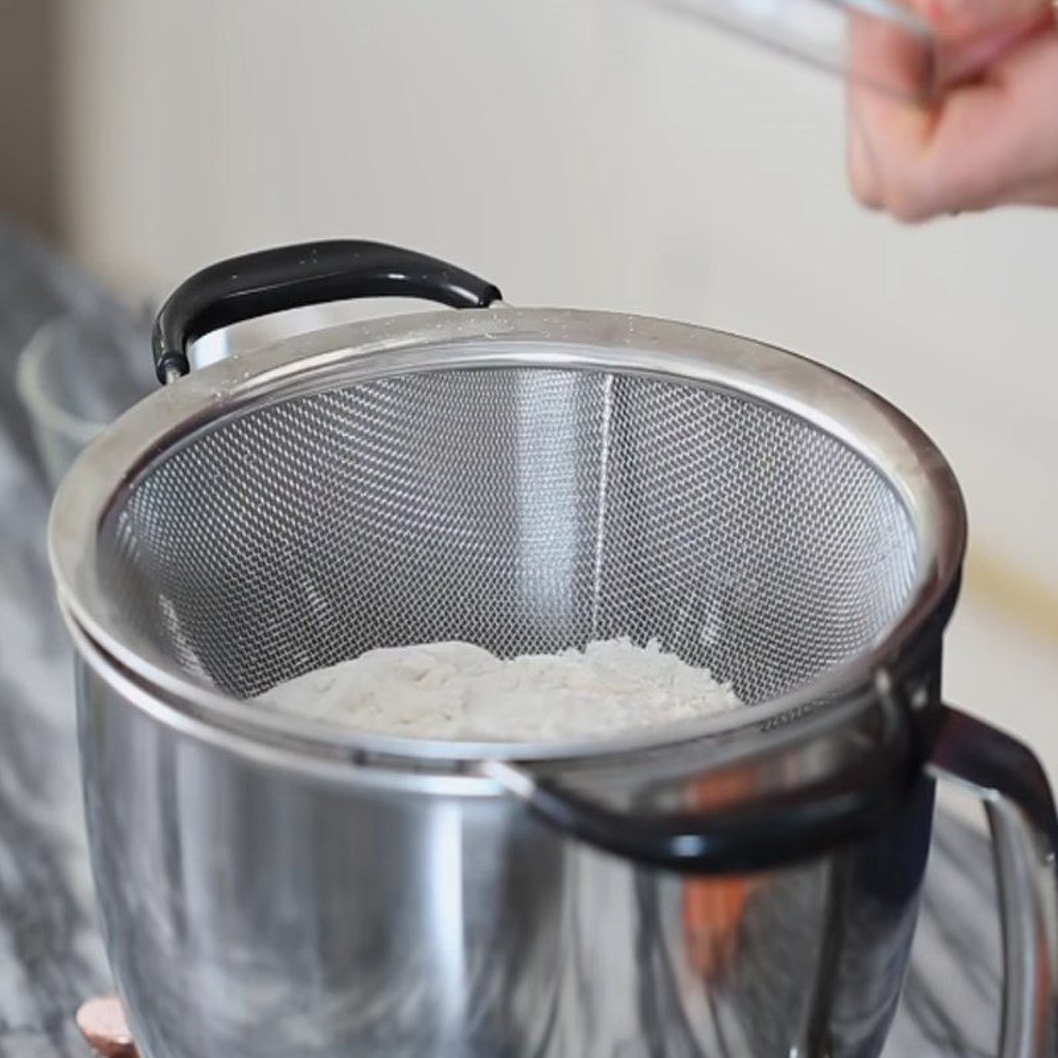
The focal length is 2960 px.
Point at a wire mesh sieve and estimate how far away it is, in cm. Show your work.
Pixel: (507, 530)
Opposite edges: (103, 530), (910, 524)
Span in pixels = sqrt((910 - 103)**2 + (530 - 524)**2) = 807 px
True span ~ 21.3 cm
Distance = focal length * true span / span in pixels = 2960 * 21.3 / 807 = 78.1 cm
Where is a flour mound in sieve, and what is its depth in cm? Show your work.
Pixel: (504, 691)
Opposite edges: (258, 698), (730, 691)
Span in pixels = sqrt((730 - 258)**2 + (698 - 691)**2) = 472 px
True span ~ 12.1 cm
Distance = focal length * true span / span in pixels = 2960 * 12.1 / 472 = 75.9 cm
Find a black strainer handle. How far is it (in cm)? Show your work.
Pixel: (302, 290)
Opposite edges: (159, 314), (492, 284)
Span in pixels = sqrt((492 - 159)**2 + (314 - 284)**2) = 334 px
True span ~ 9.0 cm
Distance = focal length * true span / span in pixels = 2960 * 9.0 / 334 = 79.8 cm
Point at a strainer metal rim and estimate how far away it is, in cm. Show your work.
Pixel: (512, 352)
Opposite edges: (56, 497), (948, 478)
Span in pixels = sqrt((948 - 56)**2 + (497 - 478)**2) = 892 px
True span ~ 22.1 cm
Distance = focal length * true span / span in pixels = 2960 * 22.1 / 892 = 73.3 cm
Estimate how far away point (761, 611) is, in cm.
77.9
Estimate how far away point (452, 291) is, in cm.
79.8
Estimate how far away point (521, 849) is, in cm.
62.2
